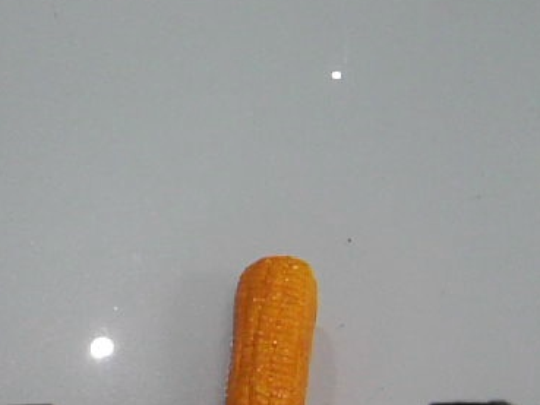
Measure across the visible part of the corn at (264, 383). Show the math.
Physical size ≈ 3.7 cm
Edge pixels: (229, 380), (306, 387)
Size in pixels = √((306 − 229)² + (387 − 380)²) = 77 px
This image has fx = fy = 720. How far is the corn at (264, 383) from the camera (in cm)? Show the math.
Distance from the camera = focal length × physical size ÷ size in pixels = 720 × 3.7 ÷ 77 = 34.6 cm
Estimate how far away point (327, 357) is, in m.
0.40
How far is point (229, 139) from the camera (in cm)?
50.7
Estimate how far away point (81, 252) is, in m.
0.45
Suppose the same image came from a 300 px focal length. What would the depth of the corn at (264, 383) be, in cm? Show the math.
Distance from the camera = focal length × physical size ÷ size in pixels = 300 × 3.7 ÷ 77 = 14.4 cm
